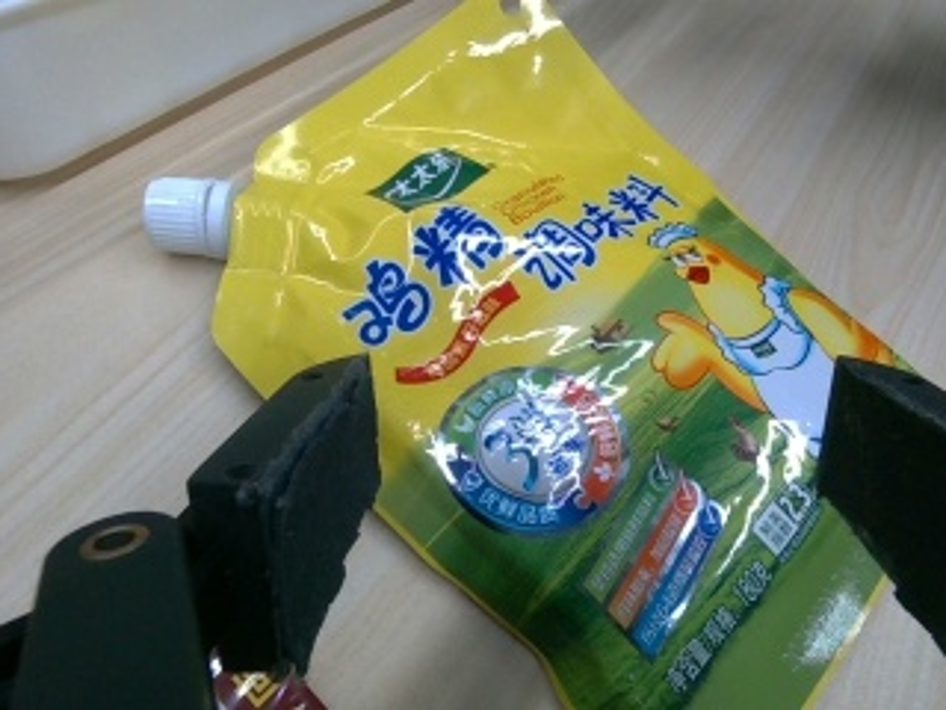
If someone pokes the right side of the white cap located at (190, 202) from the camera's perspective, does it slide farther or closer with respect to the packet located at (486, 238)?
farther
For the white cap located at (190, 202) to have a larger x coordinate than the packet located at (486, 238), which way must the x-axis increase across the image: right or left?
left
